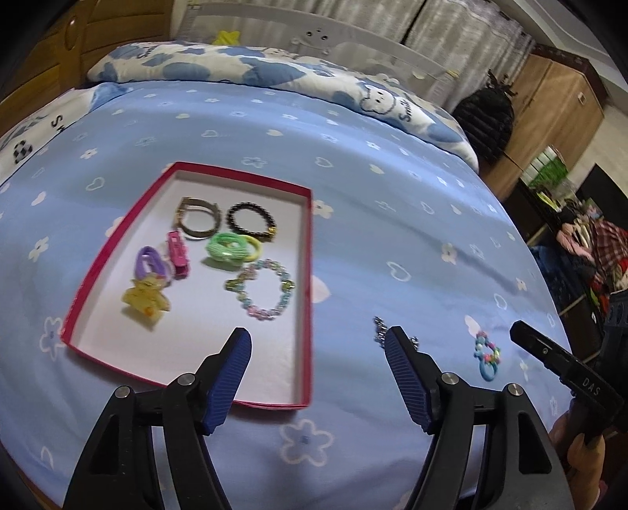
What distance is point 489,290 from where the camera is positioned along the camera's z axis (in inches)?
15.18

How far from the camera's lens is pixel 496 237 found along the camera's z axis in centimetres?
56.0

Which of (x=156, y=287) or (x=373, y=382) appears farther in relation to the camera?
(x=373, y=382)

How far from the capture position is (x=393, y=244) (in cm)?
36.9

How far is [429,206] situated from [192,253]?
0.49 meters

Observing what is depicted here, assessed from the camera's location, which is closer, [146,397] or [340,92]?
[146,397]

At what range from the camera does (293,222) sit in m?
0.33

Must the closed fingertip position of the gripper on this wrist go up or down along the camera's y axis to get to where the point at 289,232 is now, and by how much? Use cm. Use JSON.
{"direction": "up", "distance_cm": 8.1}

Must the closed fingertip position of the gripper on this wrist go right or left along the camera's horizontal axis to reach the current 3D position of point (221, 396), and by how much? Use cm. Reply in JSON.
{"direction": "left", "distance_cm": 3.4}

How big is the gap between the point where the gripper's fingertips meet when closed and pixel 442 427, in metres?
0.09

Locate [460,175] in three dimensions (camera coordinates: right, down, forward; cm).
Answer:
(56.8, -36.7, 79.5)

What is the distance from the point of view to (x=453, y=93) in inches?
63.79

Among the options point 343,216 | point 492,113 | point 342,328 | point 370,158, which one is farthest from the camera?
point 492,113

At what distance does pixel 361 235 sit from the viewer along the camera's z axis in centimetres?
35.8

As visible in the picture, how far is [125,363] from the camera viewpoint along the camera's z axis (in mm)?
148

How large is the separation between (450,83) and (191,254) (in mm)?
1833

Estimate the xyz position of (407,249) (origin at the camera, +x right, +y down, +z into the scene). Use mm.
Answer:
(145, -31, 375)

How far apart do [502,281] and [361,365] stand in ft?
1.37

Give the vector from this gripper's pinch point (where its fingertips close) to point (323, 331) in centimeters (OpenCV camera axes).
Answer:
(0.6, 2.9, 10.8)

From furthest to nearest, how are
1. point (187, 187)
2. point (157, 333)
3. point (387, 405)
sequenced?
point (187, 187) → point (387, 405) → point (157, 333)

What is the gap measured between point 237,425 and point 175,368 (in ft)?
0.23

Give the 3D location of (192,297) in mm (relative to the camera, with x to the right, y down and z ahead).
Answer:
(-120, 28, 212)

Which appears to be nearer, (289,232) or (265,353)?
(265,353)

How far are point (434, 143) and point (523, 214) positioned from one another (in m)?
1.19

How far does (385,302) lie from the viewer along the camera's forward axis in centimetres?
28.8

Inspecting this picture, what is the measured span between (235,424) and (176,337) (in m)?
0.09

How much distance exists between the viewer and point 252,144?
0.43 metres
